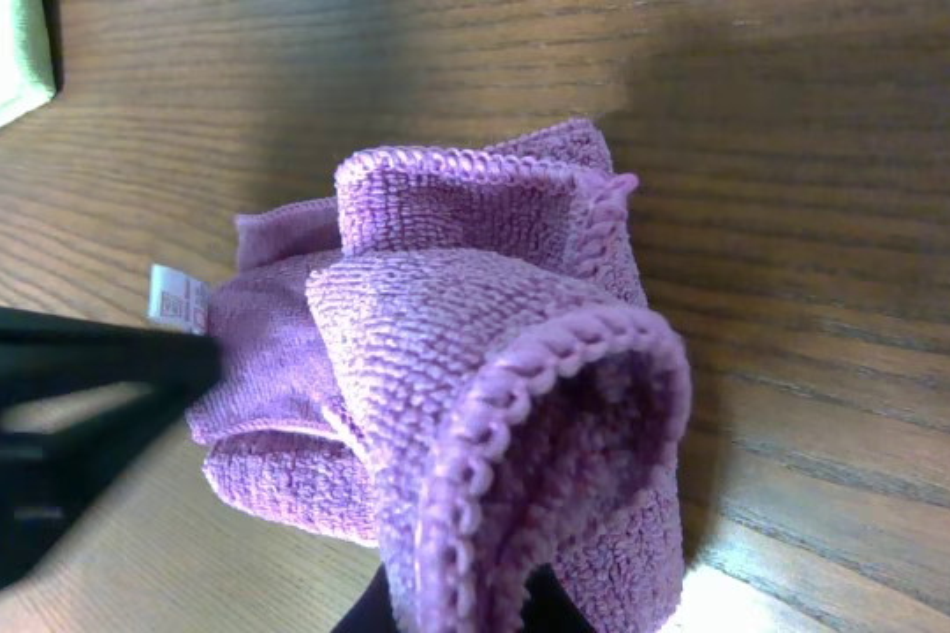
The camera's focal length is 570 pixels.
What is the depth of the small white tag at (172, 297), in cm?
19.9
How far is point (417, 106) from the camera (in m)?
0.186
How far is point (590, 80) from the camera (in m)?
0.155
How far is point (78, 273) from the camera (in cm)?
31.3
